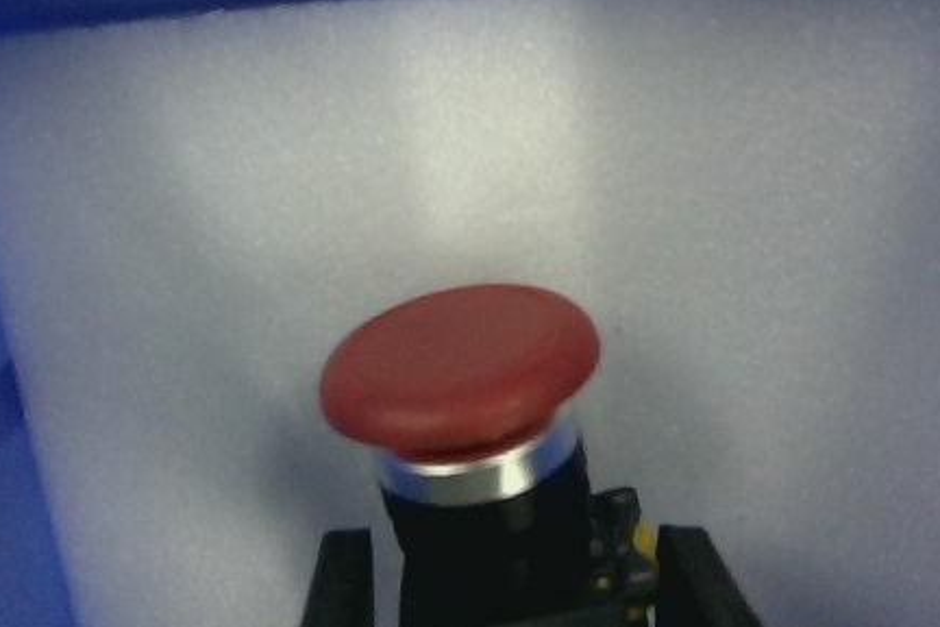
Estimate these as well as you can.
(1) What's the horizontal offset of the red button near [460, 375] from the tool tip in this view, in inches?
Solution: 0.3 inches to the left
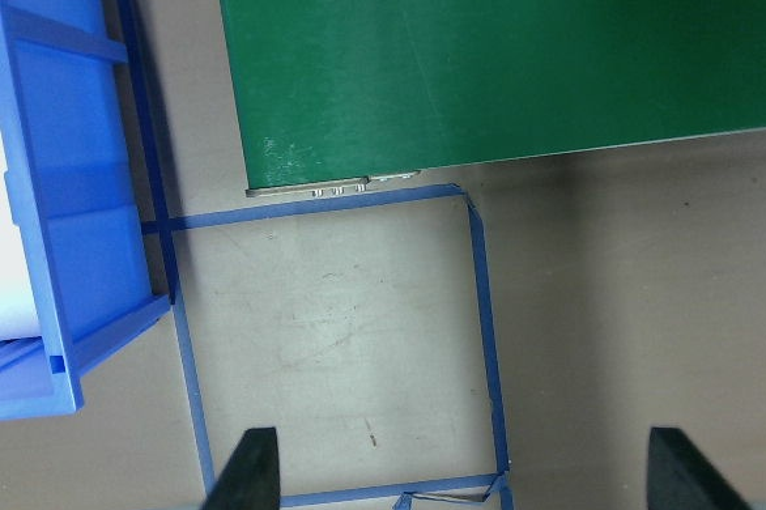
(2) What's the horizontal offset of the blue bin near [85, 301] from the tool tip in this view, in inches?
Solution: 8.8 inches to the left
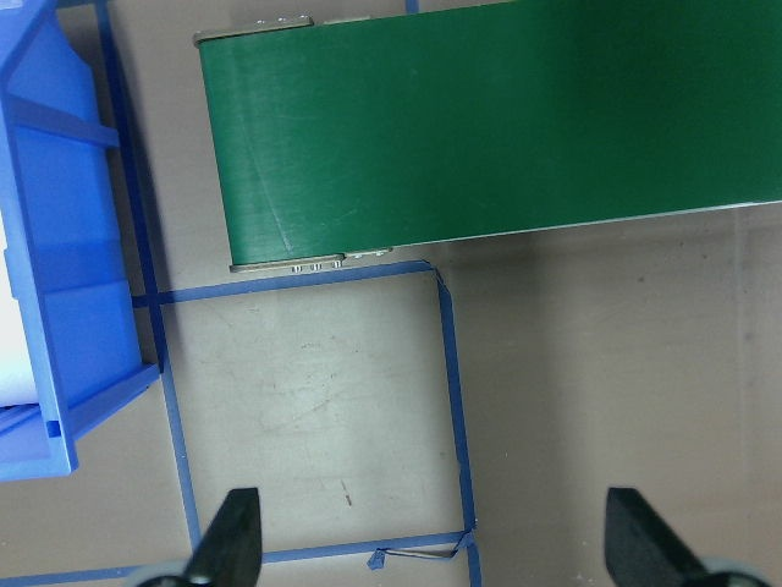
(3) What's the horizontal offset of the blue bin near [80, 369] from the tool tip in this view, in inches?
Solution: 8.8 inches to the left
